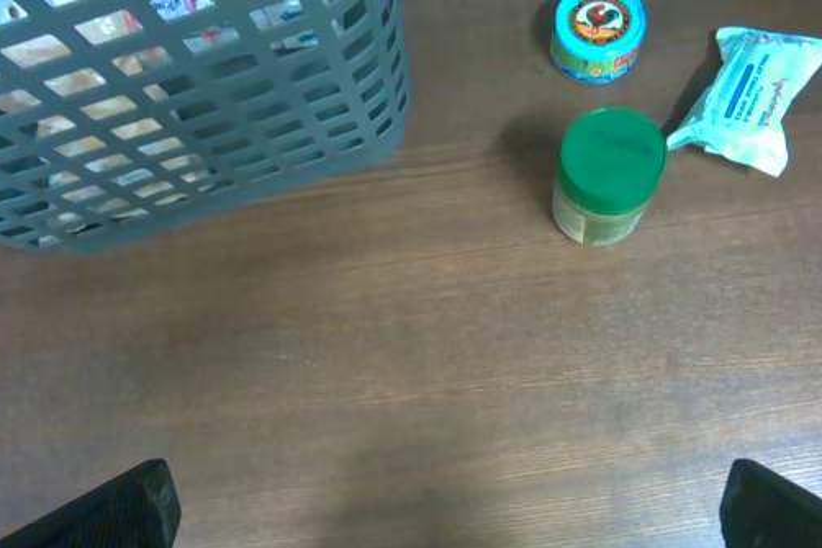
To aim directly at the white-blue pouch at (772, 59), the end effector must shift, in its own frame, up.
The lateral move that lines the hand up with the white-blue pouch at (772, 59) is 9.4 inches right.
